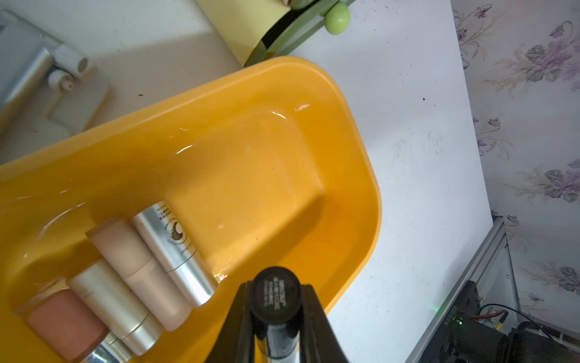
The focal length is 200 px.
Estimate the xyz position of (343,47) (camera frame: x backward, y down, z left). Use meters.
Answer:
(-0.254, -0.154, -0.072)

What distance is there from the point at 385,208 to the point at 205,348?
0.257 metres

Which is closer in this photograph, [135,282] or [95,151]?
[95,151]

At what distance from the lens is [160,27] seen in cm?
15.7

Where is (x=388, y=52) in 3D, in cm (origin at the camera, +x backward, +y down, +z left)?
(-29.7, -17.3, -14.9)

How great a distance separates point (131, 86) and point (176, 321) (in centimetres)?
16.2

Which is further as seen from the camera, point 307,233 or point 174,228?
point 307,233

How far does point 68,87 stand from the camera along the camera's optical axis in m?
0.118

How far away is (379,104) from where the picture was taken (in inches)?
11.30

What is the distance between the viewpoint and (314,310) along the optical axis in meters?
0.074

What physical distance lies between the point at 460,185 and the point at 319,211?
0.361 metres

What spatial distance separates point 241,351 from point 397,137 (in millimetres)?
321

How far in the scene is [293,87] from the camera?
16.3cm

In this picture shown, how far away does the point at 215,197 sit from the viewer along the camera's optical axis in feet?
0.565

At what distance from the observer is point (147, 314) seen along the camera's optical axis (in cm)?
13.8

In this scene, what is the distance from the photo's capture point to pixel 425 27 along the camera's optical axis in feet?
1.143

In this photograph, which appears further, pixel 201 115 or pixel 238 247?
pixel 238 247

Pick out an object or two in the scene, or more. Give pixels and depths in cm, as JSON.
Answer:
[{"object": "dark lipstick", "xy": [275, 295], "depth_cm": 7.2}]
